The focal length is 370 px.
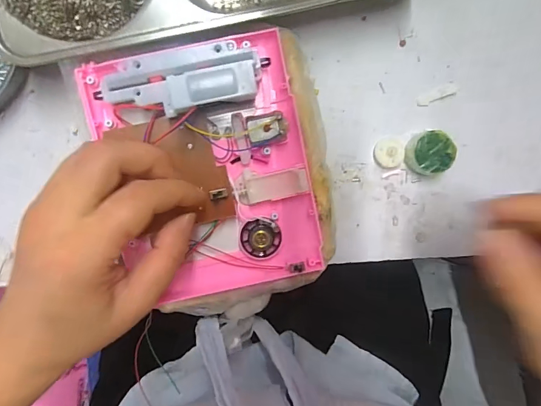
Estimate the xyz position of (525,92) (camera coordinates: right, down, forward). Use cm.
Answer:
(20.0, -8.7, 30.0)

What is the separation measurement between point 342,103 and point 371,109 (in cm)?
2.3

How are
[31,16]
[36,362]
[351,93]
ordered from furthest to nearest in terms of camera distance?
[351,93]
[31,16]
[36,362]

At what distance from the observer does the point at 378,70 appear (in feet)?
0.940

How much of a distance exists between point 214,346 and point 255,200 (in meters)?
0.105

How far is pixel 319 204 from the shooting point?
0.255m

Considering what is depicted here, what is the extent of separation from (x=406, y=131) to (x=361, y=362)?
0.699ft

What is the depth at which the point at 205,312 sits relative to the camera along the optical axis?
0.273m

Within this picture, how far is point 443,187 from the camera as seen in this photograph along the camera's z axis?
0.302 metres

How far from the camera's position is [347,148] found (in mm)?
293

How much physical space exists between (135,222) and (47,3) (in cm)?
15.5

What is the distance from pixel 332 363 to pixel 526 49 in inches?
11.86

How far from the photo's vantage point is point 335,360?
340 millimetres

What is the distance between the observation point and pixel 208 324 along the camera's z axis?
0.913 ft

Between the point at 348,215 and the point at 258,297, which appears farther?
the point at 348,215

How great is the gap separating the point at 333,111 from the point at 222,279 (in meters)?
0.152

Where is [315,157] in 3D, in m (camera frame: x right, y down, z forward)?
(0.030, -0.031, 0.253)

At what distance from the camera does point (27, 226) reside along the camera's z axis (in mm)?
180

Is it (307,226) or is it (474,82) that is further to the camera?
(474,82)

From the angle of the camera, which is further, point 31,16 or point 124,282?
point 31,16

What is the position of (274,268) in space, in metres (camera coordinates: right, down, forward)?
(0.003, 0.046, 0.262)

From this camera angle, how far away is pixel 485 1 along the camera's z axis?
0.287 meters

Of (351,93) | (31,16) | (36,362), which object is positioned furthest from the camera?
(351,93)
